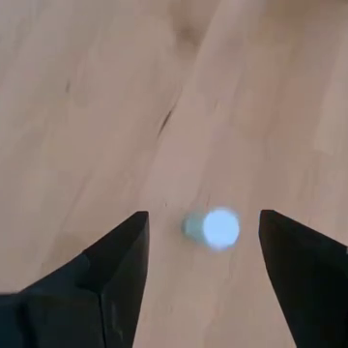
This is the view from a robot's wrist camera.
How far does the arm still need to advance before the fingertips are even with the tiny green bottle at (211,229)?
The tiny green bottle at (211,229) is 0.089 metres ahead.

